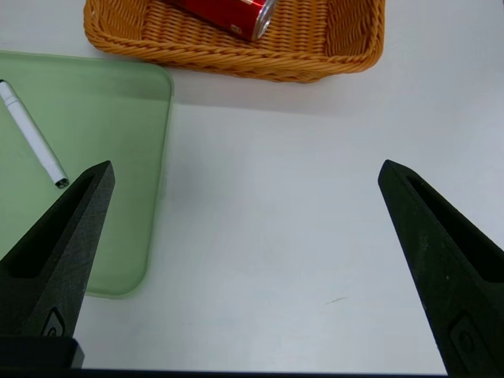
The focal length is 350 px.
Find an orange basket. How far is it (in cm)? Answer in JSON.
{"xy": [244, 59], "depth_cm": 33.2}
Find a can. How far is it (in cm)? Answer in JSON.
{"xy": [223, 7], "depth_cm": 38.6}
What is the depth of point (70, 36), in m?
0.437
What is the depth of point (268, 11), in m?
0.384
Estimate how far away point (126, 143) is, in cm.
40.2
